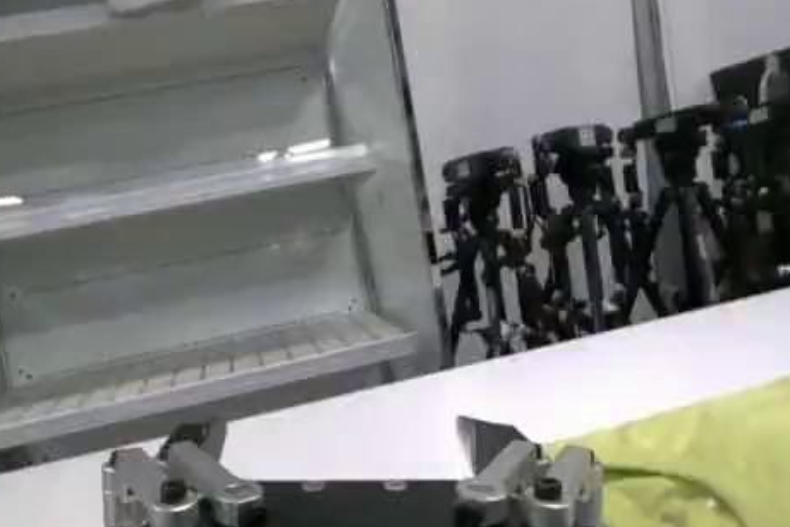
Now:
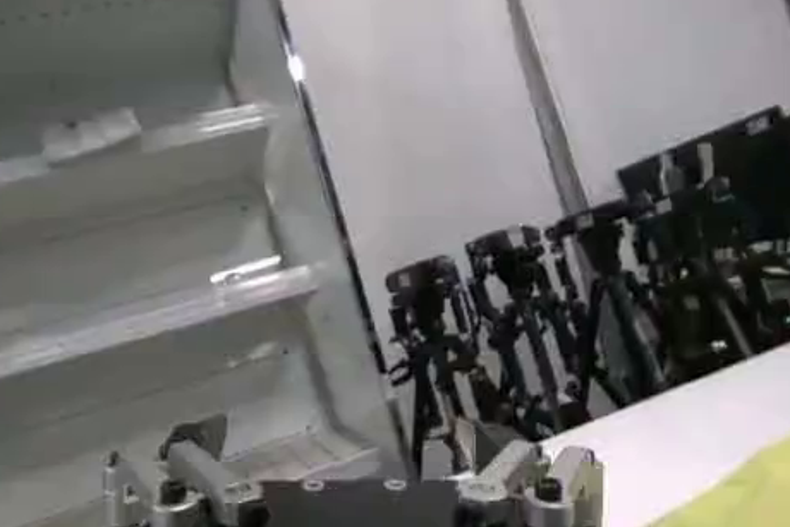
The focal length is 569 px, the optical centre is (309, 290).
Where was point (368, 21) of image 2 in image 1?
out of view
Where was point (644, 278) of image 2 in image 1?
[718, 193]
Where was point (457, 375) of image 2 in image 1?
[504, 271]
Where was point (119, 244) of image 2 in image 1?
[177, 108]
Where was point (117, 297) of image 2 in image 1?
[173, 162]
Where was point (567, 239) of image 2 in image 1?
[641, 143]
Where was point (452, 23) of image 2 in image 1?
out of view
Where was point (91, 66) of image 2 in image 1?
out of view
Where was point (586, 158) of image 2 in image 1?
[680, 54]
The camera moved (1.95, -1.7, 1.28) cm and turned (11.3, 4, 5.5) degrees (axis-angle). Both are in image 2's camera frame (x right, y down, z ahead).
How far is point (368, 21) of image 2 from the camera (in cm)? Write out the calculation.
Match in image 1: out of view, so can't triangulate
Estimated depth: about 183.0 cm
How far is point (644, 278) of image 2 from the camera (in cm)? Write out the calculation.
Match in image 1: (718, 193)
Lens distortion: small
Without the rotation = (718, 193) rotated by (-11.3, -4, -5.5) degrees = (648, 273)
Disparity in y = 273 - 278 = -5 px, too small to triangulate
Estimated depth: about 152.4 cm
